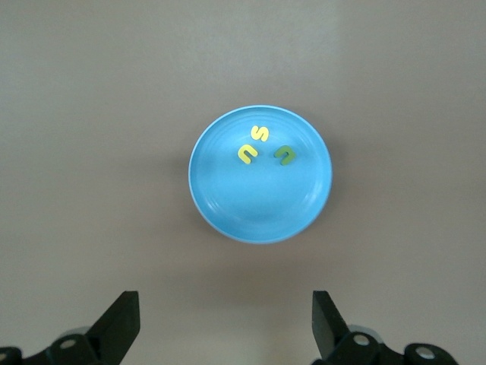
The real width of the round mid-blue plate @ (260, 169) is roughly 19 centimeters.
